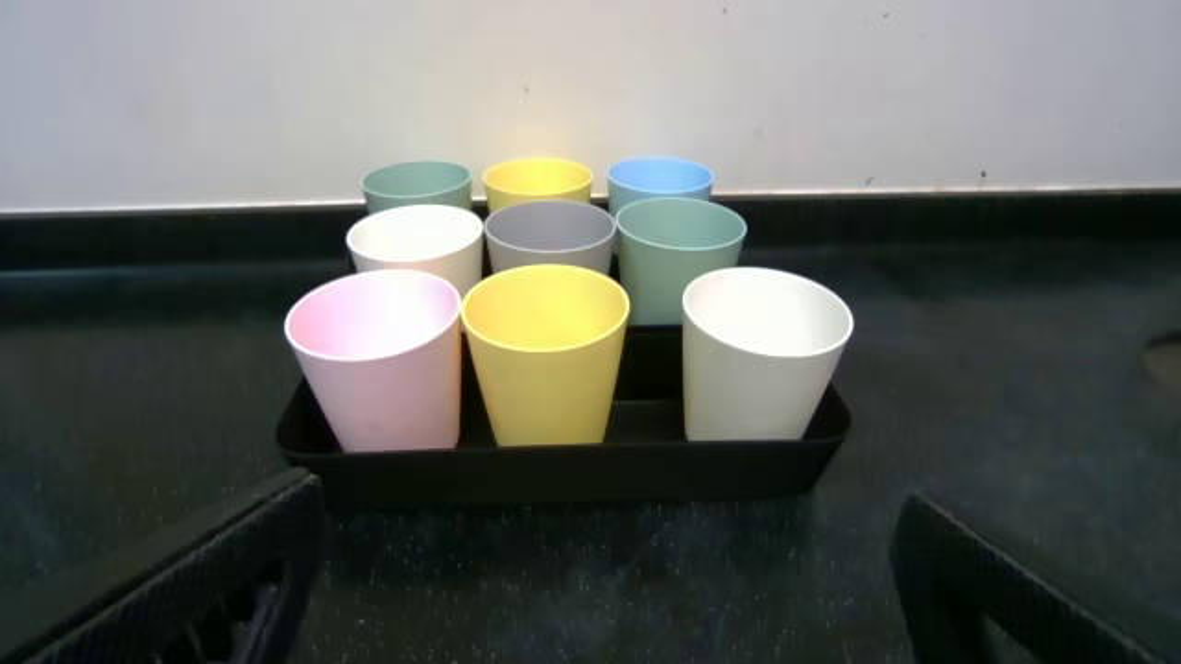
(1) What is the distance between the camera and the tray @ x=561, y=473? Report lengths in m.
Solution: approximately 0.273 meters
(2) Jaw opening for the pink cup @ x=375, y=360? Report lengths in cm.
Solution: approximately 6.7 centimeters
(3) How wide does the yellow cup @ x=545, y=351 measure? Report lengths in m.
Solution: approximately 0.065 meters
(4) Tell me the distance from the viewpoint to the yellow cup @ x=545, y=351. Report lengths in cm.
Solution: approximately 24.3 centimeters
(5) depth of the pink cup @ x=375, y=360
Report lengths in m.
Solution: approximately 0.237 meters
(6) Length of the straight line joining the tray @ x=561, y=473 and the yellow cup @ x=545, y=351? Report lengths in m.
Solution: approximately 0.064 meters
